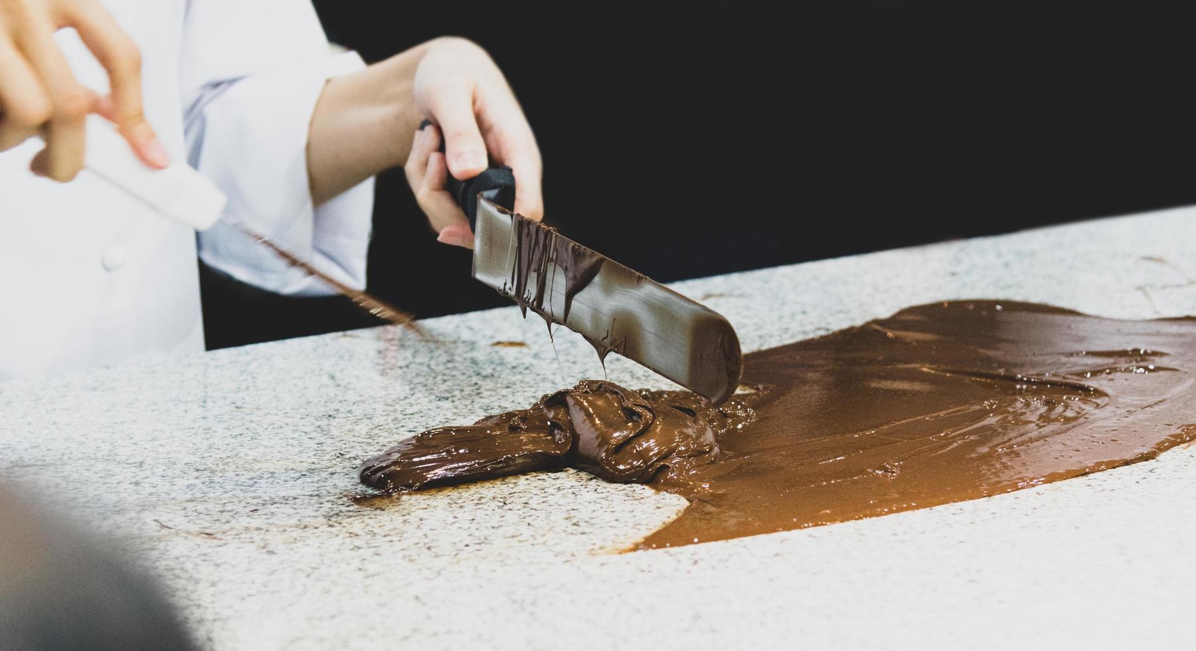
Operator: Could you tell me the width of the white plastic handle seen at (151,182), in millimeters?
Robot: 30 millimeters
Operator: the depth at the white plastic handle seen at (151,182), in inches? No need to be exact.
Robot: 30 inches
